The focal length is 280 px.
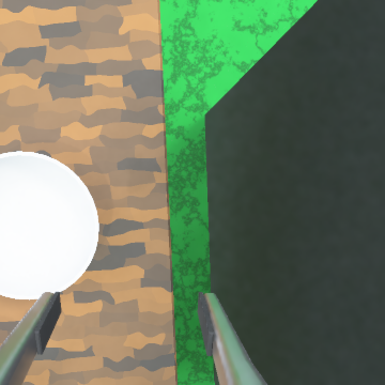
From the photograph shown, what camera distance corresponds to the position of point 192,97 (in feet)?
3.879

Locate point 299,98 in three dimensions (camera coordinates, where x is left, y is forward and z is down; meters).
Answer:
(-0.156, 0.453, -0.140)

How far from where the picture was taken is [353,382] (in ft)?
1.214

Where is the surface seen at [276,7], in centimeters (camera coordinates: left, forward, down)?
(-32.4, 119.9, -73.8)

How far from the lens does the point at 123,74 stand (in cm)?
24.4

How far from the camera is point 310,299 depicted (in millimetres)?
455

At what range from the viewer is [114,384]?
26.8 centimetres

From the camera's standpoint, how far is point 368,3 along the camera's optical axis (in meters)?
0.315

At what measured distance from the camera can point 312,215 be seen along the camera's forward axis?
43.6 cm

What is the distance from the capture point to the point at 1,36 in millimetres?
225

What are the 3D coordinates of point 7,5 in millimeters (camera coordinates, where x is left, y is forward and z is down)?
(160, 224, -162)

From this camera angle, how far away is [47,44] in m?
0.232

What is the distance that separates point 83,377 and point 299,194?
1.256 feet

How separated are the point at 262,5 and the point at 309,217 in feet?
3.564
